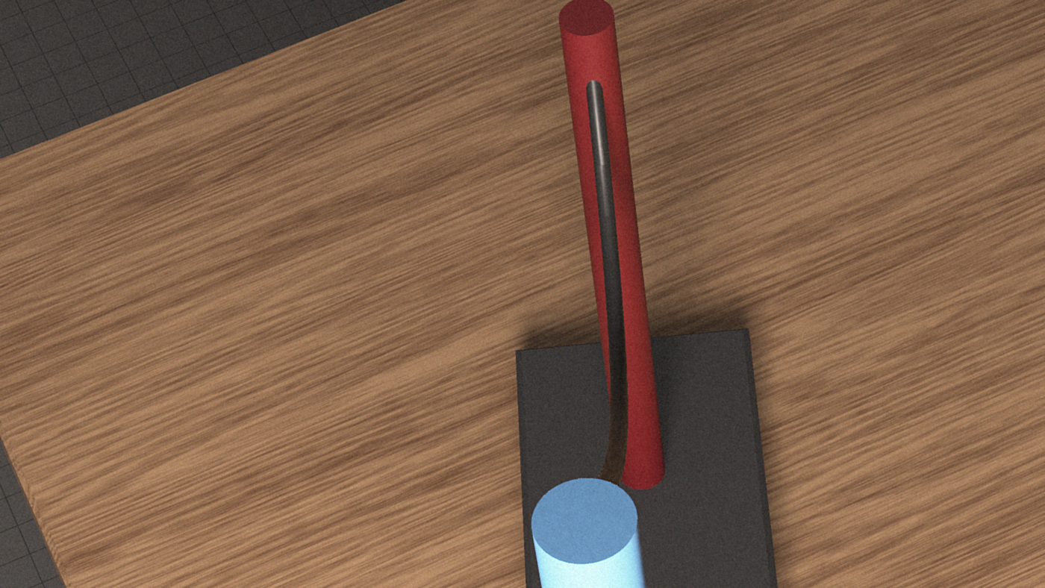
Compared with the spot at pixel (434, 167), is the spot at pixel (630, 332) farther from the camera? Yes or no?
no
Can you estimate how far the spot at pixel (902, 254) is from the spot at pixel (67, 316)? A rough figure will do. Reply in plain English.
Measured in 3D, the distance from the spot at pixel (67, 316) to the spot at pixel (902, 254) is 263 mm.
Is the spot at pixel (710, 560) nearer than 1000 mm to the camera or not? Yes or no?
yes
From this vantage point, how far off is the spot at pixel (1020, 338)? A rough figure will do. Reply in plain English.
The depth of the spot at pixel (1020, 338) is 897 mm.
